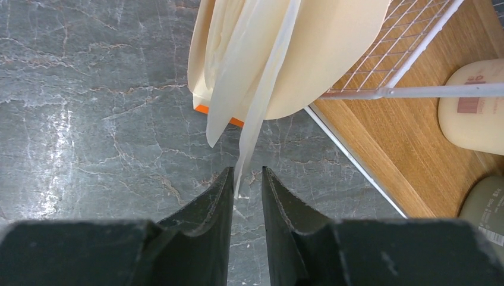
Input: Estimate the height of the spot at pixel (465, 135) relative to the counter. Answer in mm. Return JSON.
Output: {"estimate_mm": 36}
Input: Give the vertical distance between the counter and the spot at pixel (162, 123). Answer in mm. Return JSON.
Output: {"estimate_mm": 0}
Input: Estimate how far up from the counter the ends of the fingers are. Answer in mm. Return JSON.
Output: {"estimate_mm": 39}
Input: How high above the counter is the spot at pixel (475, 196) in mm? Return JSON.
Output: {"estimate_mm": 22}
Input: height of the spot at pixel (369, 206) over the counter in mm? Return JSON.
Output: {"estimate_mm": 0}
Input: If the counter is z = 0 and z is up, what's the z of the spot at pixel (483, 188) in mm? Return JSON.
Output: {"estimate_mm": 24}
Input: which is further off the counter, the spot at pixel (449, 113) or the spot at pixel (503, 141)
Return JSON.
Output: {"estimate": "spot at pixel (503, 141)"}
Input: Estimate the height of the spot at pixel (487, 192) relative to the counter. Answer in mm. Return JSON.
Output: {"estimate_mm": 29}
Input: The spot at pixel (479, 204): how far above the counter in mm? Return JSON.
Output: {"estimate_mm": 28}
